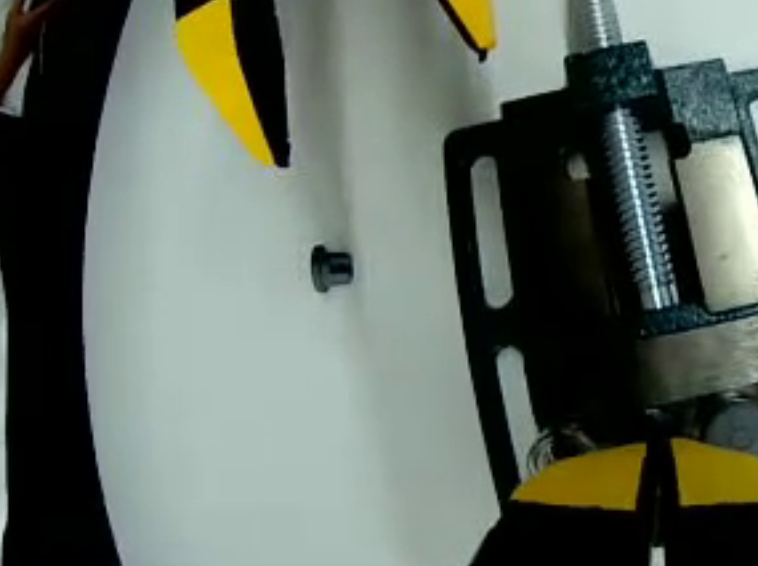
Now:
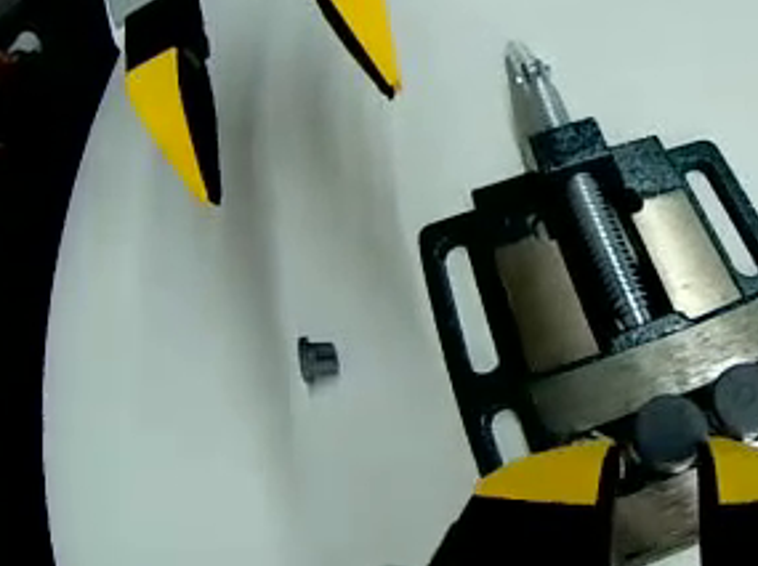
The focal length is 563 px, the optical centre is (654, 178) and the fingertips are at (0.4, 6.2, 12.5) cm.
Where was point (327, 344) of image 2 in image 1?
[344, 255]
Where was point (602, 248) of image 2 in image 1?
[631, 207]
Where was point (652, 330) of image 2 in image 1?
[669, 321]
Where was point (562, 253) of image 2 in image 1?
[588, 200]
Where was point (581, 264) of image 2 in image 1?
[607, 218]
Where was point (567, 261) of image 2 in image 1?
[593, 211]
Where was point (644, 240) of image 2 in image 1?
[684, 196]
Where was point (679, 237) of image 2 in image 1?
[724, 197]
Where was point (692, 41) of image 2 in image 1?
out of view
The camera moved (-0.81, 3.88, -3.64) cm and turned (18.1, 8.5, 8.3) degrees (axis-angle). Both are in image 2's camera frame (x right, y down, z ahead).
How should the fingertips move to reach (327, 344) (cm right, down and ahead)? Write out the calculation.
In image 1: (344, 255)
Lens distortion: noticeable, but triangulation still works here
Without the rotation = (344, 255) rotated by (-18.1, -8.5, -8.3) degrees = (208, 536)
Shift in y = 536 − 344 = 192 px
Pixels from centre = 536 − 178 = 358 px
Depth = (focal length × move down − pixels from centre × move ahead) ÷ shift = (563 × 3.88 − 358 × (-3.64)) ÷ 192 = (2184.44 − (-1303.12)) ÷ 192 = 3487.56 ÷ 192 = 18.2 cm
Right of the camera ≈ -12.5 cm
Down from the camera ≈ 6.3 cm
Offset = (right, down, depth) − fingertips = (-12.5, 6.3, 18.2) − (0.4, 6.2, 12.5) = (-12.9, 0.1, 5.7) cm
Would the fingertips close on that exact spot? no
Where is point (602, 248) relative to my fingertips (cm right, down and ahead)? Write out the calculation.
In image 1: (631, 207)
Lens distortion: small
Without the rotation = (631, 207) rotated by (-18.1, -8.5, -8.3) degrees = (560, 406)
Shift in y = 406 − 248 = 158 px
Pixels from centre = 406 − 178 = 228 px
Depth = (focal length × move down − pixels from centre × move ahead) ÷ shift = (563 × 3.88 − 228 × (-3.64)) ÷ 158 = (2184.44 − (-829.92)) ÷ 158 = 3014.36 ÷ 158 = 19.1 cm
Right of the camera = (x − centre x) × depth ÷ focal length = (602 − 654) × 19.1 ÷ 563 = -1.8 cm
Down from the camera = (y − centre y) × depth ÷ focal length = (248 − 178) × 19.1 ÷ 563 = 2.4 cm
Offset = (right, down, depth) − fingertips = (-1.8, 2.4, 19.1) − (0.4, 6.2, 12.5) = (-2.2, -3.8, 6.6) cm
Would the fingertips close on that exact spot? no
